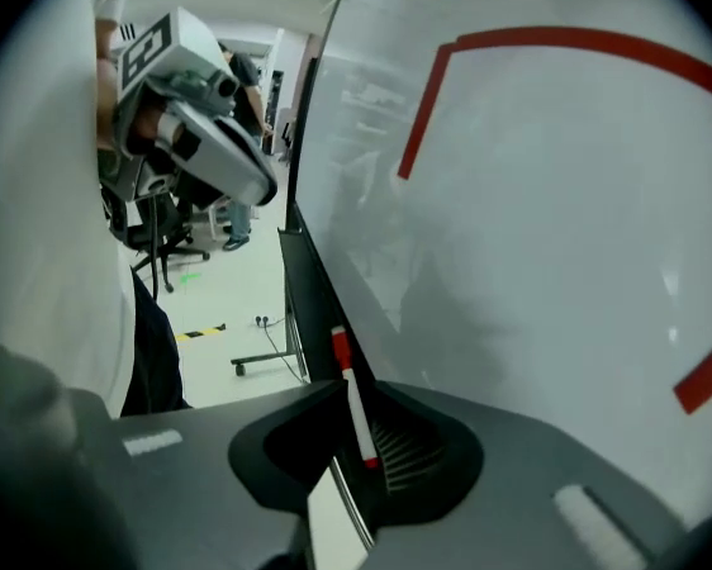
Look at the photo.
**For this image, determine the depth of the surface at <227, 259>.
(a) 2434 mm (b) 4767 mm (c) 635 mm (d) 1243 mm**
d

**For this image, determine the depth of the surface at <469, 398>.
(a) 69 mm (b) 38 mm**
a

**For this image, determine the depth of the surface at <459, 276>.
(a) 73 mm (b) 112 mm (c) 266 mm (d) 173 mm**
a

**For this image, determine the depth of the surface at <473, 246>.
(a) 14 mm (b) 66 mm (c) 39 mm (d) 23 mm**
b

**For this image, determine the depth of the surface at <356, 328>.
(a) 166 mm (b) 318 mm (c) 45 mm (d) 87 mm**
a

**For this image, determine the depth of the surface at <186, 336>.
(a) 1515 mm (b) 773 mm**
b

